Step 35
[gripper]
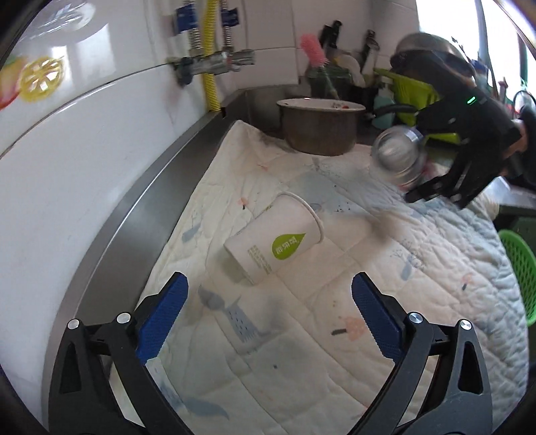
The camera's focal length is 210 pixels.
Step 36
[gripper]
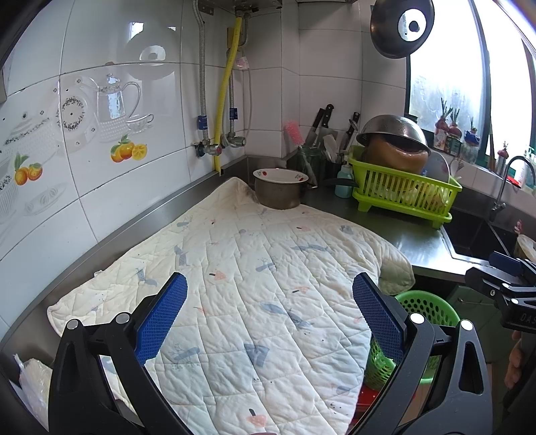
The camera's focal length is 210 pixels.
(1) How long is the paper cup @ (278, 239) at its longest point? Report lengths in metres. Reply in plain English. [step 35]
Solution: My estimate is 0.085m.
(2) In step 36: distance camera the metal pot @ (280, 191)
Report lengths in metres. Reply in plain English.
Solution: About 0.635m.
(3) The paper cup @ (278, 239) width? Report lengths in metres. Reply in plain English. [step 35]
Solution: Something like 0.052m.
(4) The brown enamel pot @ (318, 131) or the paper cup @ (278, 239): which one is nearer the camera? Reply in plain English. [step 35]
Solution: The closer one is the paper cup.
